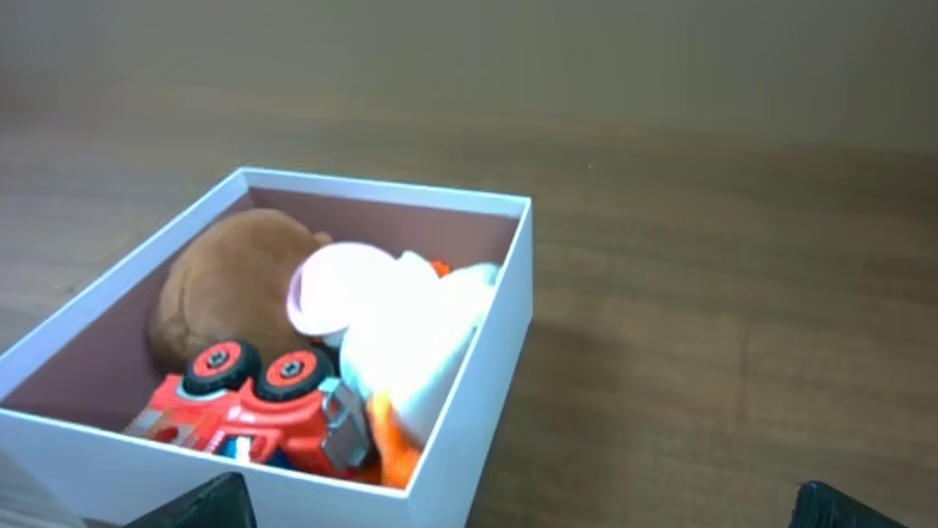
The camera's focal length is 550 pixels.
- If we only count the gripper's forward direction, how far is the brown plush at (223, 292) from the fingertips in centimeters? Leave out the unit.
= 18.3
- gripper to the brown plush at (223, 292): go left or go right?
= left
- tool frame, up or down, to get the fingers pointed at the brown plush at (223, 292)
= down
